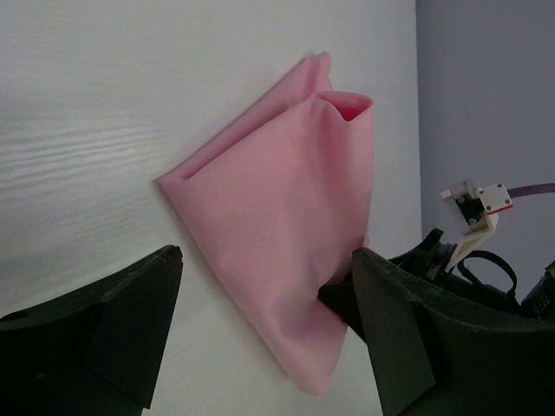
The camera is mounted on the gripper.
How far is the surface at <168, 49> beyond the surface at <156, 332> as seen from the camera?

It's 0.085 m deeper.

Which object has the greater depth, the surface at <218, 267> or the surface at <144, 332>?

I'd go with the surface at <218, 267>.

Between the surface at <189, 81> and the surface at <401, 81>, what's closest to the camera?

The closer one is the surface at <189, 81>.

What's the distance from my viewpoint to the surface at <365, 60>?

That's 0.416 m.

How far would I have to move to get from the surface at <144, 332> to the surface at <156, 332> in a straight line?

Best guess: 0.012 m.

